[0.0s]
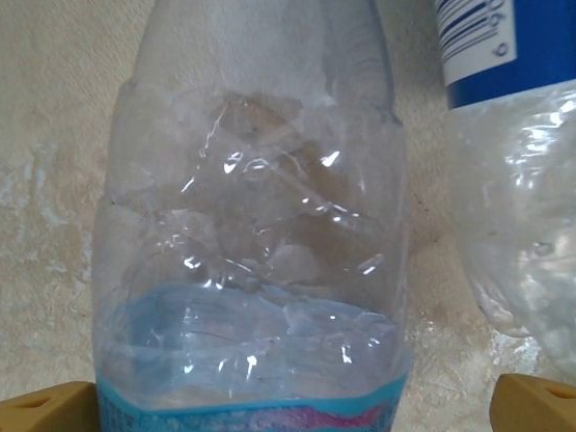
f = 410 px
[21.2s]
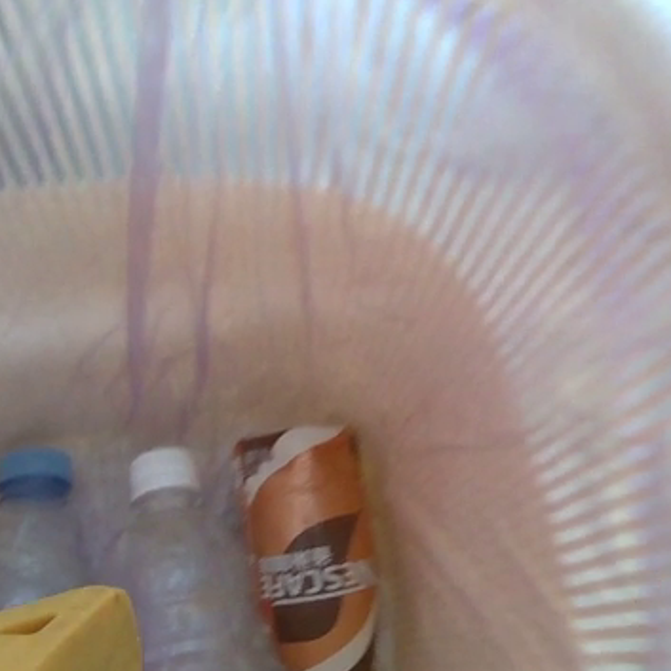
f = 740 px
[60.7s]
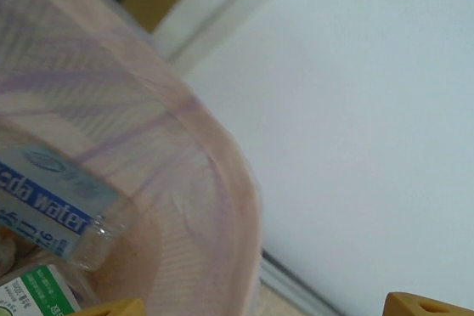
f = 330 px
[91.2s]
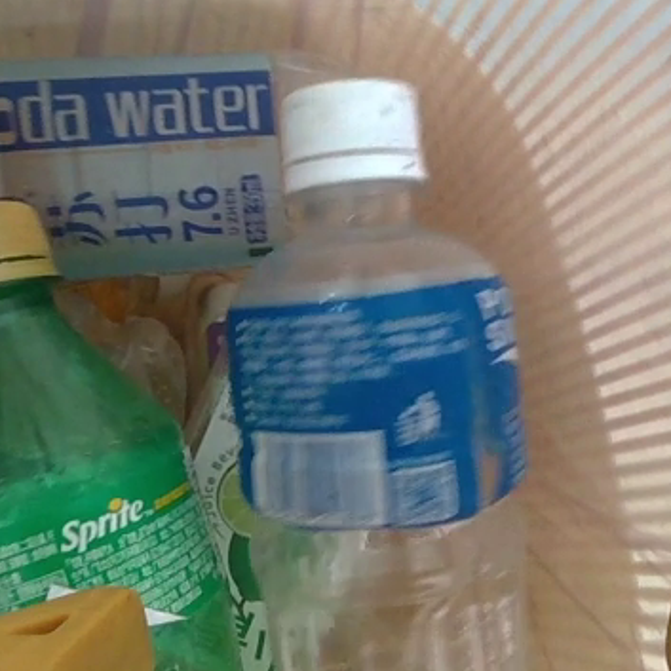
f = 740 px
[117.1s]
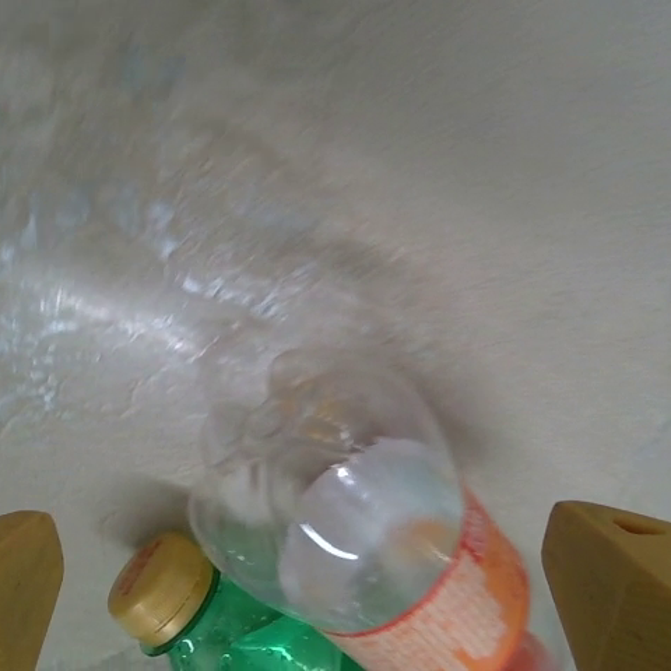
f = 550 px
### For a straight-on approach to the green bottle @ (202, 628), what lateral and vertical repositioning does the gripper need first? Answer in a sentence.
The offset is 28 mm left and 78 mm down.

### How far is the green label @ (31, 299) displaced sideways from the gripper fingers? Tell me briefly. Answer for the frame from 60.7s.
Roughly 168 mm left for the green label @ (31, 299).

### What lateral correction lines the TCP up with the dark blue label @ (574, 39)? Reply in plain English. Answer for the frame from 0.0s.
34 mm right to line up with the dark blue label @ (574, 39).

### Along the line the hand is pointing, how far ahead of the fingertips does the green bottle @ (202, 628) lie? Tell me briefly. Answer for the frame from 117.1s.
Around 36 mm forward.

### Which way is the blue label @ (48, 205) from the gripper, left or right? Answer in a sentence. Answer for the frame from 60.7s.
The answer is left.

